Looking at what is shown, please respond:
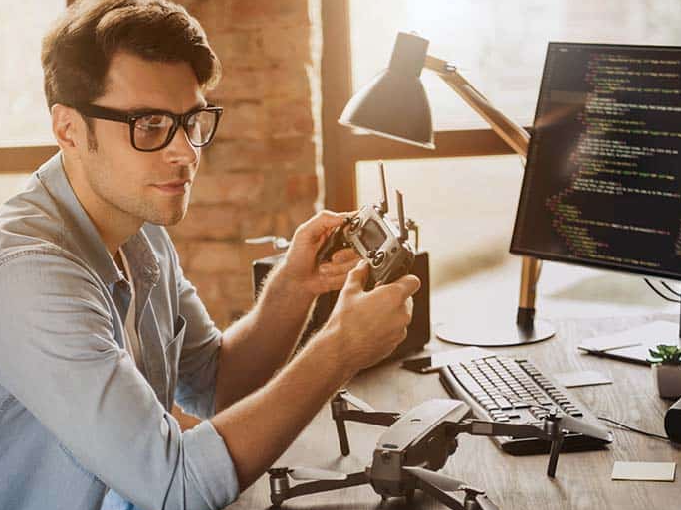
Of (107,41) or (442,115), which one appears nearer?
(107,41)

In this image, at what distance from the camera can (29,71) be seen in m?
2.66

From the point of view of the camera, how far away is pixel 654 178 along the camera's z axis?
1.77 meters

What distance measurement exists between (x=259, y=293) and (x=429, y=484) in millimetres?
743

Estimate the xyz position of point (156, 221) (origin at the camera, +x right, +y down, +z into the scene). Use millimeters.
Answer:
(-260, -48, 1505)

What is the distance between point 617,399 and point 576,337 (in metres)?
0.37

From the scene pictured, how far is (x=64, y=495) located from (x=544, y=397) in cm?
73

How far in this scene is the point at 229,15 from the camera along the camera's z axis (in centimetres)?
243

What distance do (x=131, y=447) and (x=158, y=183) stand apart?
1.38ft

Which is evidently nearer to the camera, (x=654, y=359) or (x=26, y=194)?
(x=26, y=194)

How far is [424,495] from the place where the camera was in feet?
4.37

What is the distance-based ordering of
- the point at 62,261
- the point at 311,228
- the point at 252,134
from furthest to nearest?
the point at 252,134 → the point at 311,228 → the point at 62,261

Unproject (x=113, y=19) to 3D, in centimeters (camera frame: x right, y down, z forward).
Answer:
(-31, -32, 143)

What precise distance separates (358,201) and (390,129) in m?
0.81

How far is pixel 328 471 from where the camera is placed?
1.39 metres

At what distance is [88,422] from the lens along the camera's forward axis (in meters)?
1.20

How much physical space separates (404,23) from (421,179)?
0.39 metres

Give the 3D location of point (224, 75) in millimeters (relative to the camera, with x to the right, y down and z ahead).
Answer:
(-267, -415, 2456)

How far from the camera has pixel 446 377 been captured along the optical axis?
1780mm

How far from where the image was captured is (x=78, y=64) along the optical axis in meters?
1.44

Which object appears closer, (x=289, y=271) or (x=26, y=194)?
(x=26, y=194)

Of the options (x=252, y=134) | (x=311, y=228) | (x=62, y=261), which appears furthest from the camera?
(x=252, y=134)

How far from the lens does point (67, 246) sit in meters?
1.40
